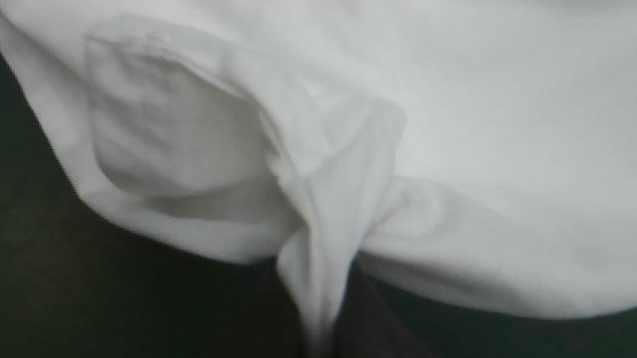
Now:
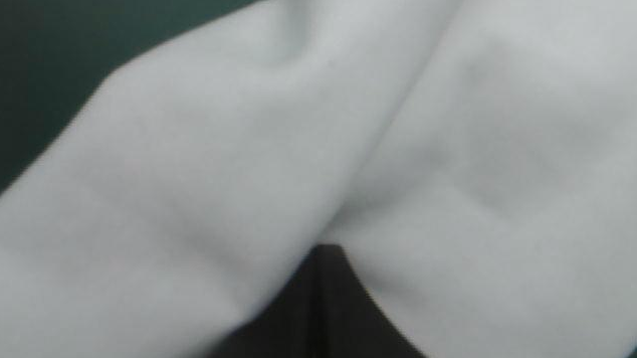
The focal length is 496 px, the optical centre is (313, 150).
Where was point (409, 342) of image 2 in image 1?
on the gripper
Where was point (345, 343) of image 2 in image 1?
on the gripper
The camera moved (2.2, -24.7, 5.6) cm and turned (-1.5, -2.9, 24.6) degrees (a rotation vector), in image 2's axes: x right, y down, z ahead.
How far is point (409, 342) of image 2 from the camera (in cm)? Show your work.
Same point in image 1: it moves with the camera, so can't triangulate
Estimated depth ≈ 7.7 cm
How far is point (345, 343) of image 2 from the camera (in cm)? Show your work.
Same point in image 1: it moves with the camera, so can't triangulate
Estimated depth ≈ 7.6 cm
